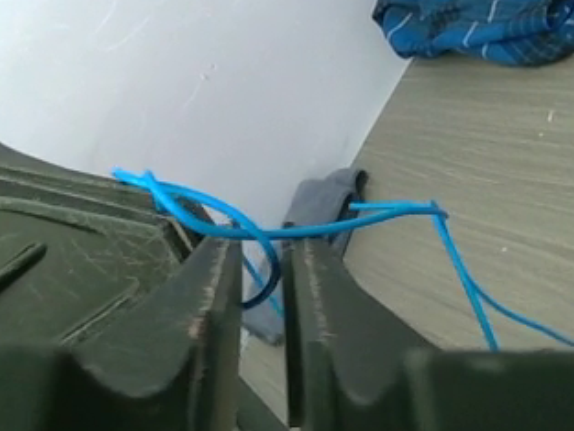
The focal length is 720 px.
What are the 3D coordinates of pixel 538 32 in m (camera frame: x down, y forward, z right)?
(-0.152, 0.584, 0.208)

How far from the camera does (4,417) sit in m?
0.034

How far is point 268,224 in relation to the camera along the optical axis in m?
0.840

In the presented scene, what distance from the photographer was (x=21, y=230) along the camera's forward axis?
0.161m

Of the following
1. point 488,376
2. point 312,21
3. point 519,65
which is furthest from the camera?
point 312,21

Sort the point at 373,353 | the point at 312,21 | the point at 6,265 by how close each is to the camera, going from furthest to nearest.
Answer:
the point at 312,21 > the point at 6,265 > the point at 373,353

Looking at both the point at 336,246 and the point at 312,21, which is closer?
the point at 336,246

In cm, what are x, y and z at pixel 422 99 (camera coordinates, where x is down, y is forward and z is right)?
(-11.8, 72.7, 13.8)

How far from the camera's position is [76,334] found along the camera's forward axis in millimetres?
159

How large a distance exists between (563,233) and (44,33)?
51.1 centimetres

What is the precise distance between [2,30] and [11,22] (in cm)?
1.1

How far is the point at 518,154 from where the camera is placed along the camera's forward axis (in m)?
0.577

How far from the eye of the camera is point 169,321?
9.4 centimetres

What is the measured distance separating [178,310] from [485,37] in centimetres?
58.5

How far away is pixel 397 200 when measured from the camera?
26.64 inches

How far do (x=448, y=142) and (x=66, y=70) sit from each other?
38.2cm

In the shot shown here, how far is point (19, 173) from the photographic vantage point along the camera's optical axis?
0.570ft

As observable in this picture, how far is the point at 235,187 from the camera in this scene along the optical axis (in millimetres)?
815

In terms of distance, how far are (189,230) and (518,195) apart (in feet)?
1.477

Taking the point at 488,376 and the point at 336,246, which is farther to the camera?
the point at 336,246

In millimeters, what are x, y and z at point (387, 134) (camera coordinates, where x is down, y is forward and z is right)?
(-85, 749, 105)

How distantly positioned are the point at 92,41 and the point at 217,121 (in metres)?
0.159
